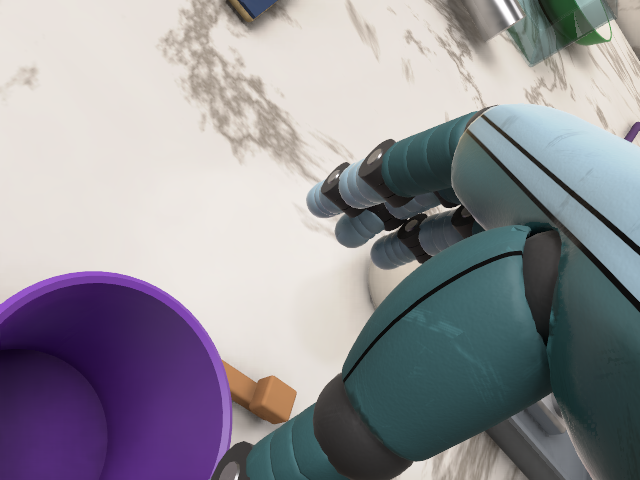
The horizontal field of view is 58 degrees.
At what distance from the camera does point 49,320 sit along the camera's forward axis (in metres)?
0.219

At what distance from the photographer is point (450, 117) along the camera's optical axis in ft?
2.071

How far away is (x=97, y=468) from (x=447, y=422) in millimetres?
220

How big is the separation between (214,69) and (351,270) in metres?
0.172

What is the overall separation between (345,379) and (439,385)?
1.7cm

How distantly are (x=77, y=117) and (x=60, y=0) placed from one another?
76 mm

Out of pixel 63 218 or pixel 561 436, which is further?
pixel 561 436

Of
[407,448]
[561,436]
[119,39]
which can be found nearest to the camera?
[407,448]

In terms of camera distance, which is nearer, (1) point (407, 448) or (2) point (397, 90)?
(1) point (407, 448)

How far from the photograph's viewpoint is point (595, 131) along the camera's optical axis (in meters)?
0.096

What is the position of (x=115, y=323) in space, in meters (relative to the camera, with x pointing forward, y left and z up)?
(0.223, 0.078, -0.032)

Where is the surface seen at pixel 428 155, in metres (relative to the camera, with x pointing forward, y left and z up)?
(0.131, -0.024, 0.019)

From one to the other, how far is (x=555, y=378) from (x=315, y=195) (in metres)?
0.115

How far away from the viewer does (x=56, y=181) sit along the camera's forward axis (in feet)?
0.967

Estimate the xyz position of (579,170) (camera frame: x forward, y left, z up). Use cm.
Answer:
(8.3, -3.7, 1.0)

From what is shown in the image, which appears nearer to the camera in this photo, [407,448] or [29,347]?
[407,448]

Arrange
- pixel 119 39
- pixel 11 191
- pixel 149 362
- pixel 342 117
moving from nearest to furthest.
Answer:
pixel 149 362
pixel 11 191
pixel 119 39
pixel 342 117

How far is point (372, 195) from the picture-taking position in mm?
157

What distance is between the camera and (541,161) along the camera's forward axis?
0.090 metres

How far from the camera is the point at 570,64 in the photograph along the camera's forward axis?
1041mm

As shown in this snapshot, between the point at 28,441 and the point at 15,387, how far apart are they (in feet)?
0.075

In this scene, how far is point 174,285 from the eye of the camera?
0.321m

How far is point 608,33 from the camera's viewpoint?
3.547ft
